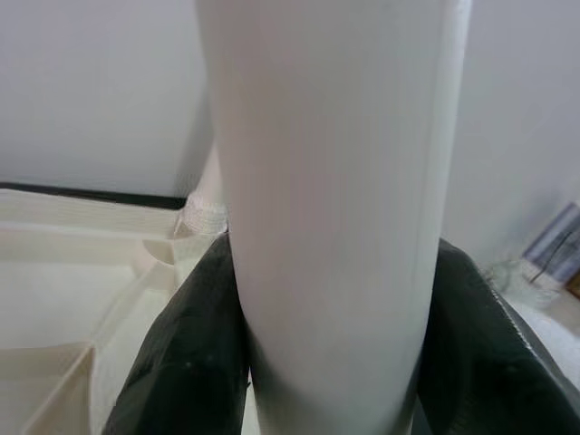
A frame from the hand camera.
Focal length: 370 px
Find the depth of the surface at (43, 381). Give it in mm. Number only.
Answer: 239
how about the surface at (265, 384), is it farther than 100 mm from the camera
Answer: No.
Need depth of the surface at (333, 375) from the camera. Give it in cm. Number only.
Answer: 6
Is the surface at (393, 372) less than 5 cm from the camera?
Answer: No.
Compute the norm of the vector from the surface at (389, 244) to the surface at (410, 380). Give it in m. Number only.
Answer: 0.03
